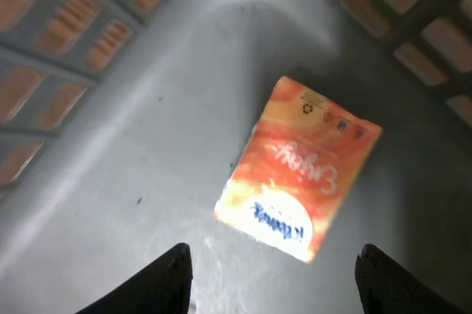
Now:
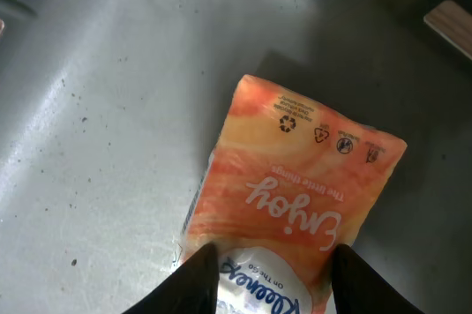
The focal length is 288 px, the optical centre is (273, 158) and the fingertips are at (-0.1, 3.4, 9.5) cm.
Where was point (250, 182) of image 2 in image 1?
[279, 144]
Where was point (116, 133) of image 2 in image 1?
[181, 110]
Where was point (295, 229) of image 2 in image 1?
[305, 177]
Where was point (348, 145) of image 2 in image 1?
[344, 126]
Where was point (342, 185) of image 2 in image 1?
[339, 150]
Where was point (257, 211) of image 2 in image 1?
[281, 164]
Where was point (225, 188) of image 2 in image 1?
[262, 147]
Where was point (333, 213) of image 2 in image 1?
[332, 167]
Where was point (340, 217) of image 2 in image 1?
[336, 171]
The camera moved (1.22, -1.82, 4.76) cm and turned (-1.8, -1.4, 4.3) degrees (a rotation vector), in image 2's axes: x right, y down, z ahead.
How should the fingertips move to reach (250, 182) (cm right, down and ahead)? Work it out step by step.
In image 1: (279, 144)
Lens distortion: small
With the camera's turn undone = (279, 144) rotated by (1.8, 1.4, -4.3) degrees = (285, 134)
Shift in y = 134 - 182 = -48 px
Pixels from centre = 134 - 158 = -24 px
Depth = (focal length * move down - pixels from centre * move ahead) / shift = (288 * (-1.82) - (-24) * 4.76) / (-48) = (-524.16 - (-114.24)) / (-48) = -409.92 / (-48) = 8.5 cm
Right of the camera = (x - centre x) * depth / focal length = (250 - 273) * 8.5 / 288 = -0.7 cm
Down from the camera = (y - centre y) * depth / focal length = (182 - 158) * 8.5 / 288 = 0.7 cm
From the fingertips = (right, down, depth) - fingertips = (-0.7, 0.7, 8.5) - (-0.1, 3.4, 9.5) = (-0.6, -2.7, -1.0) cm
Is that point where the fingertips would close? no
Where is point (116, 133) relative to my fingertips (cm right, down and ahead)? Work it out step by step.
In image 1: (181, 110)
Lens distortion: small
With the camera's turn undone = (181, 110) rotated by (1.8, 1.4, -4.3) degrees = (185, 108)
Shift in x = 185 - 116 = 69 px
Pixels from centre = 185 - 273 = -88 px
Depth = (focal length * move right - pixels from centre * move ahead) / shift = (288 * 1.22 - (-88) * 4.76) / 69 = (351.36 - (-418.88)) / 69 = 770.24 / 69 = 11.2 cm
Right of the camera = (x - centre x) * depth / focal length = (116 - 273) * 11.2 / 288 = -6.1 cm
Down from the camera = (y - centre y) * depth / focal length = (133 - 158) * 11.2 / 288 = -1.0 cm
From the fingertips = (right, down, depth) - fingertips = (-6.1, -1.0, 11.2) - (-0.1, 3.4, 9.5) = (-6.0, -4.4, 1.7) cm
Is that point where the fingertips would close? no
